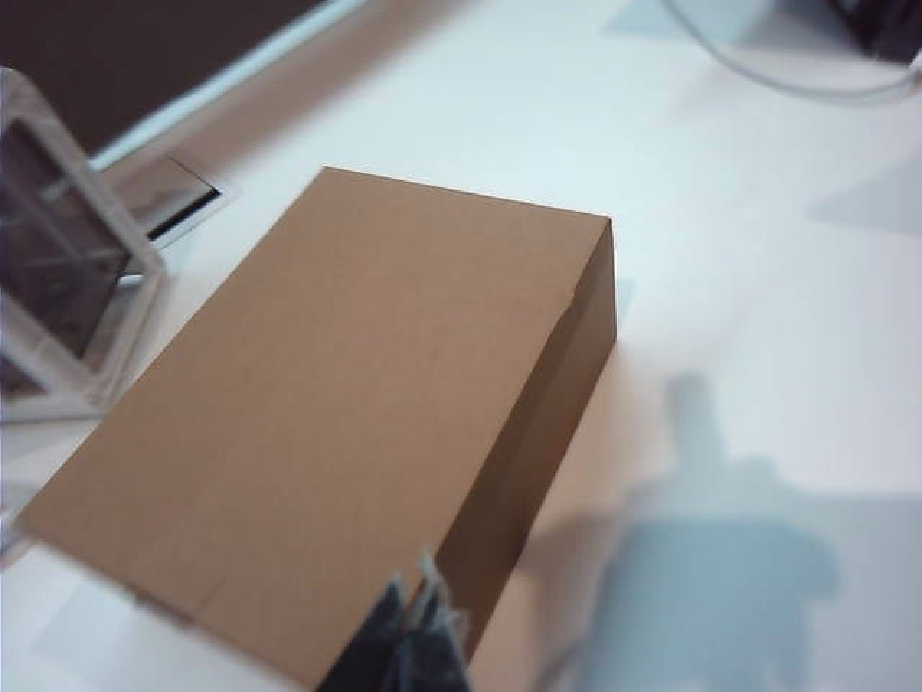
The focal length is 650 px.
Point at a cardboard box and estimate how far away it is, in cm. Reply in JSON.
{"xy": [330, 433], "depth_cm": 25.5}
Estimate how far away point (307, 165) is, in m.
0.532
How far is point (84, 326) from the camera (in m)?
0.406
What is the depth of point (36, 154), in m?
0.378
